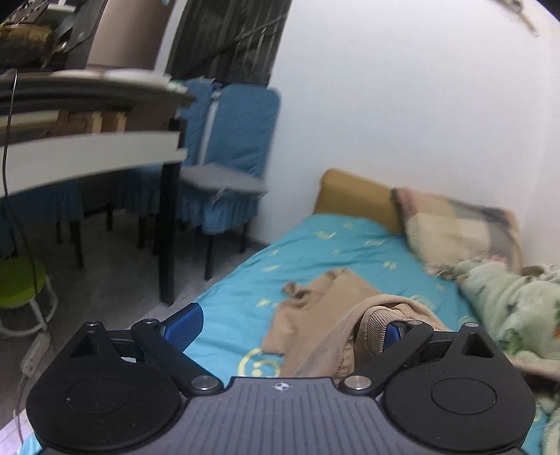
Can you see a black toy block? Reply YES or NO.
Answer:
NO
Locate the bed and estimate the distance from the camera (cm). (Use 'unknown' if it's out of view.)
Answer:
x=326, y=245, 80cm
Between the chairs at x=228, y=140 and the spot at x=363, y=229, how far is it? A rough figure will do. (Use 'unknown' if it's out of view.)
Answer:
Approximately 86cm.
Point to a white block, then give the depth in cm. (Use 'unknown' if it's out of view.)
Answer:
unknown
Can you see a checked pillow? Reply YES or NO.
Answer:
YES
